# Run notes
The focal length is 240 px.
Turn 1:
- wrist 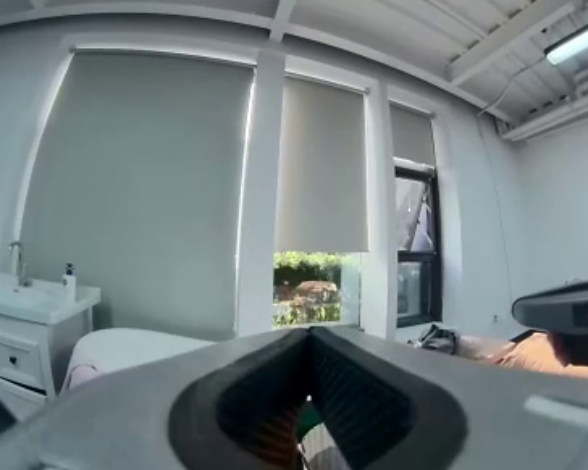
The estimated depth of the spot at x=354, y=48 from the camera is 5.1 feet.
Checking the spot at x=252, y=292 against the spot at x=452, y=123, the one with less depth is the spot at x=252, y=292.
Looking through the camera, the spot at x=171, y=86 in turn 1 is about 4.9 feet away.
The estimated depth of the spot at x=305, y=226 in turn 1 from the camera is 5.6 feet.
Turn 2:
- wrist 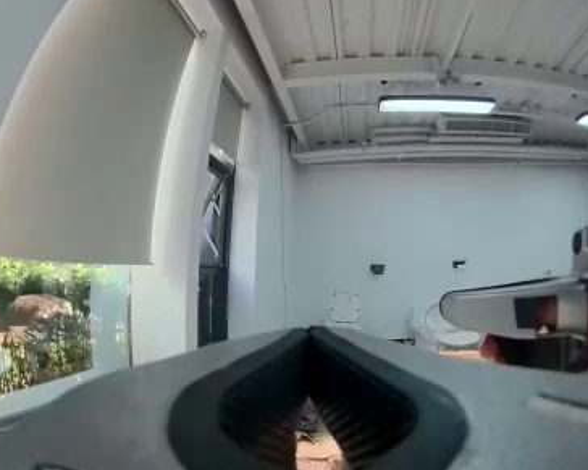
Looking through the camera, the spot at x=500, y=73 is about 4.8 feet away.
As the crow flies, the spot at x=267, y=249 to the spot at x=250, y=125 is 3.7 feet.
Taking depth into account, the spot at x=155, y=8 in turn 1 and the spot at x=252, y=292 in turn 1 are 6.7 feet apart.
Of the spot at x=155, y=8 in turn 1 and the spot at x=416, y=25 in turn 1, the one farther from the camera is the spot at x=416, y=25 in turn 1.
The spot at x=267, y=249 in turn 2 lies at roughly 7.1 feet from the camera.
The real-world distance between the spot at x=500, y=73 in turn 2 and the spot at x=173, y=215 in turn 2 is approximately 9.2 feet.
